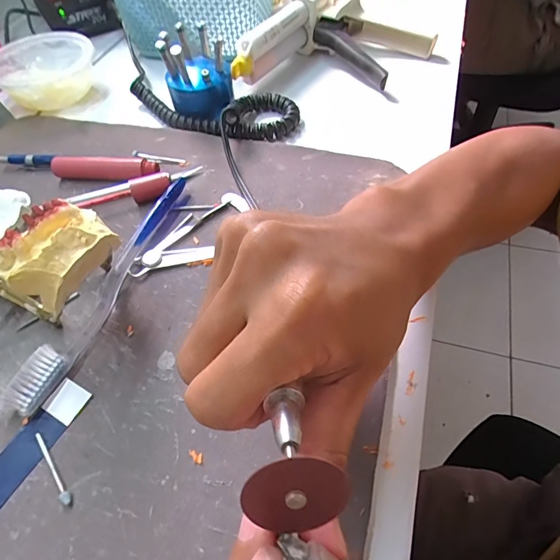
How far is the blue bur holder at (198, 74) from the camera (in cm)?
37.1
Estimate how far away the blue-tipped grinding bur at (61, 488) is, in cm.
20.4
